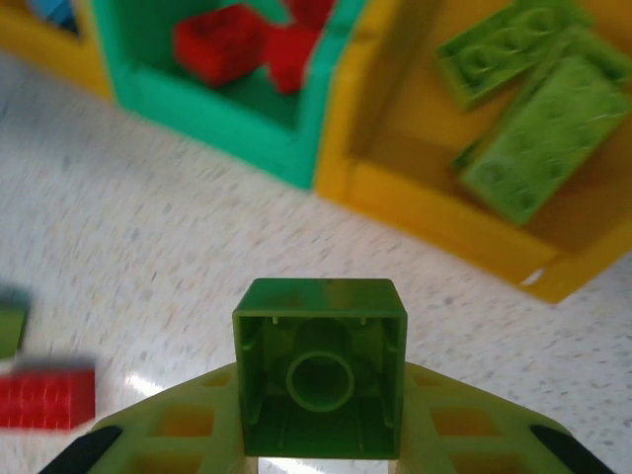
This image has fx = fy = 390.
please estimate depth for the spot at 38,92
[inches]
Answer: 10.3 inches
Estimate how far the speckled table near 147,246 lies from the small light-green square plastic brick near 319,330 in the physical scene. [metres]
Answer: 0.188 metres
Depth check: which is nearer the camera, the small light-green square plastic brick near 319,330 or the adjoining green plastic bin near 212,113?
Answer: the small light-green square plastic brick
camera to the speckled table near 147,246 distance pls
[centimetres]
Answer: 23.7 centimetres
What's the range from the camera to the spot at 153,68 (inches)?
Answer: 7.9 inches
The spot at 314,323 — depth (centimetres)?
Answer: 8.4 centimetres
